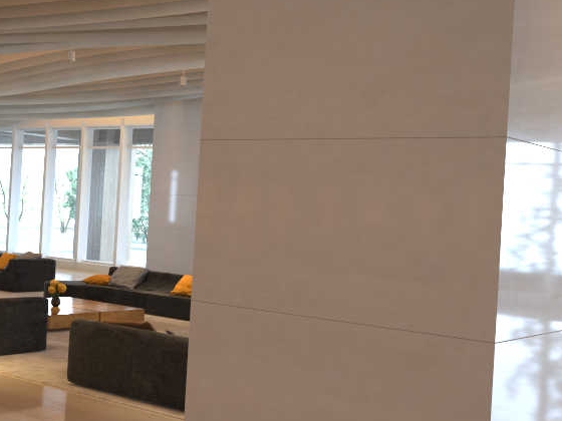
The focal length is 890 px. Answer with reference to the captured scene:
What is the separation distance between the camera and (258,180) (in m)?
3.28

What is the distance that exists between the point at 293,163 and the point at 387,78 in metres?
0.47

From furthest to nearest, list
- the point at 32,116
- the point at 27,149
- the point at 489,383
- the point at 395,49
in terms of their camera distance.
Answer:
the point at 27,149
the point at 32,116
the point at 395,49
the point at 489,383

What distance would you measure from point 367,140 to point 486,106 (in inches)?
16.9

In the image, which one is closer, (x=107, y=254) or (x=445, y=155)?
(x=445, y=155)

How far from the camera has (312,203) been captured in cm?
313

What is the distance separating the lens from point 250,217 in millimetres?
3293

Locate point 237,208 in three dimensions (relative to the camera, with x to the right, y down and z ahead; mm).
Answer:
(-164, -5, 3332)

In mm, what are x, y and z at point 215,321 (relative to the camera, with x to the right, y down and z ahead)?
(-250, 421, 3375)

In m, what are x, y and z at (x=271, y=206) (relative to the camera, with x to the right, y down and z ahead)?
(-0.04, -0.01, 3.24)

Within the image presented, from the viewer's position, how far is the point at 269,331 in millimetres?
3218

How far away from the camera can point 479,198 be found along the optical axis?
2.75m

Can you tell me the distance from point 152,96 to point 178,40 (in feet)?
16.8

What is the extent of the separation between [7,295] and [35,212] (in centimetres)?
837

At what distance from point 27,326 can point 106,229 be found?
12094 mm

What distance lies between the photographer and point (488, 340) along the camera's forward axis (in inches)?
107

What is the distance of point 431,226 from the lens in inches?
112

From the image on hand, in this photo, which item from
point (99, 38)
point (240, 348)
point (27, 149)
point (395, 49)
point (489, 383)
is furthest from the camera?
point (27, 149)

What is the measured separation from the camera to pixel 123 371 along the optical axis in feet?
24.0

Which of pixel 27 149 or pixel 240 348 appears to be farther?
pixel 27 149

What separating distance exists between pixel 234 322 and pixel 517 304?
41.3 inches

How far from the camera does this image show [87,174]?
21584mm

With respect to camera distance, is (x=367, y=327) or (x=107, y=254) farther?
(x=107, y=254)
